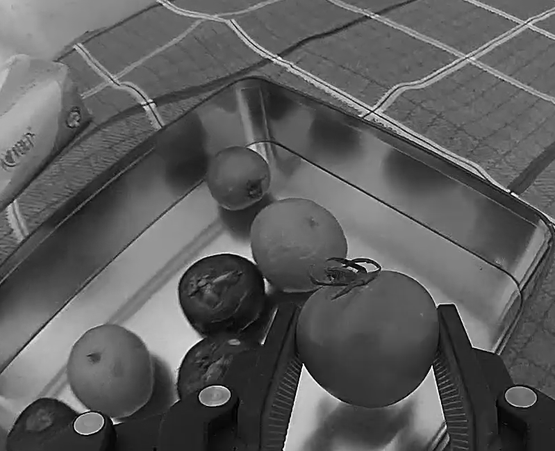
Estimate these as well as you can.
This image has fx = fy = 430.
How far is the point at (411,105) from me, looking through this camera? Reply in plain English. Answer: Depth: 0.261 m.
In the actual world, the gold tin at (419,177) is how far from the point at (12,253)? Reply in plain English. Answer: approx 0.187 m
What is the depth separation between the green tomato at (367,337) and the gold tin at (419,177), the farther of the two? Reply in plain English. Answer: Something like 0.080 m.
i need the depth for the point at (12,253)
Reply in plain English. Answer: The depth is 0.166 m.
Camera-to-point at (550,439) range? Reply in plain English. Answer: 0.059 m.
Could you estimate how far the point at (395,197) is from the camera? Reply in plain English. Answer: About 0.201 m.
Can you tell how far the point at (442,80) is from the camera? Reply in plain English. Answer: That's 0.277 m.
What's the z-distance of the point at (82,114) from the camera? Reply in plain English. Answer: The camera is 0.291 m from the point at (82,114).
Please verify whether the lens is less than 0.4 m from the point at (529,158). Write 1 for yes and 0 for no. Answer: 1
